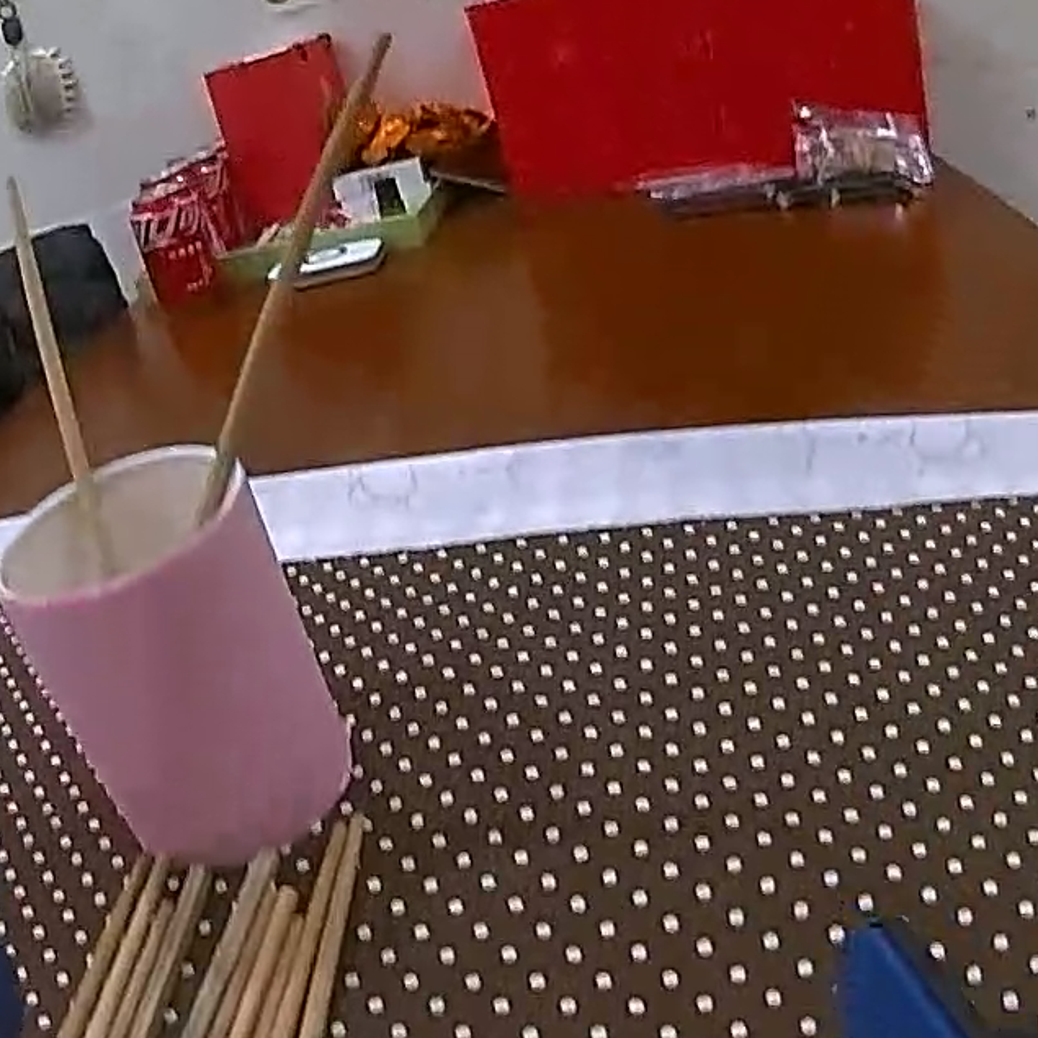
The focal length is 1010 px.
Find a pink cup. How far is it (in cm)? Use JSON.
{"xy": [183, 677], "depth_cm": 27.1}
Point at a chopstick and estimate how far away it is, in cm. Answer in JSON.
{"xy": [293, 263], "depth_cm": 26.2}
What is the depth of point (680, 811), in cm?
28.5
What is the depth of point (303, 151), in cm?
94.6
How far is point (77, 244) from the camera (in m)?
0.944
